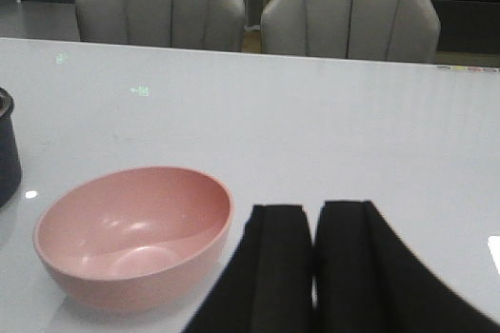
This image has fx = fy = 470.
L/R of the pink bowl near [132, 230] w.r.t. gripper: left
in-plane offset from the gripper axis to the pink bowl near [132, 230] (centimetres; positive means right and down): [-14.3, 15.7]
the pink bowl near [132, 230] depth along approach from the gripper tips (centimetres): 22.7
